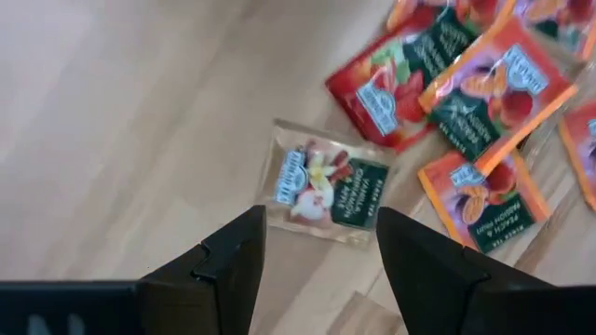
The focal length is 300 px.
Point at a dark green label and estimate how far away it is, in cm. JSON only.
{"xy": [358, 189], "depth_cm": 19.0}
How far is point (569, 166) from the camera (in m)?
0.20
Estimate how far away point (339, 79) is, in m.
0.18
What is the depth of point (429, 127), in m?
0.19
